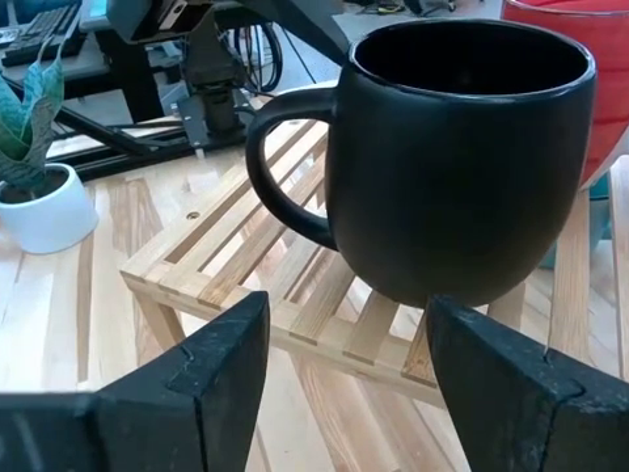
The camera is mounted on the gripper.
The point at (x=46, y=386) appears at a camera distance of four hundred nine millimetres.
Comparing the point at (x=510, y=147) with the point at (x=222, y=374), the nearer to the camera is the point at (x=222, y=374).
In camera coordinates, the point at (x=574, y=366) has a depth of sixty-seven millimetres.
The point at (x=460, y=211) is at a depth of one hundred forty millimetres.
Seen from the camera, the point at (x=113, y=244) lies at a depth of five hundred seventy-four millimetres.
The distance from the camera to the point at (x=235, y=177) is three hundred twenty-three millimetres.
